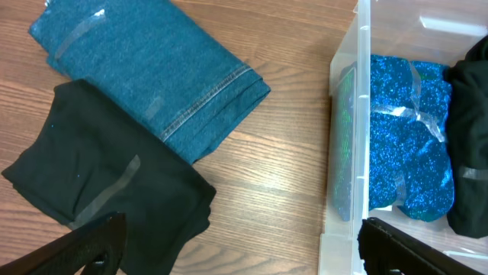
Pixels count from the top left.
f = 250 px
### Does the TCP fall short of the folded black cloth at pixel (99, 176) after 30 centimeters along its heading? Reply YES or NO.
NO

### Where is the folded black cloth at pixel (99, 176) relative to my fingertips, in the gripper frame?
left 6.9 inches; down 3.9 inches; forward 6.9 inches

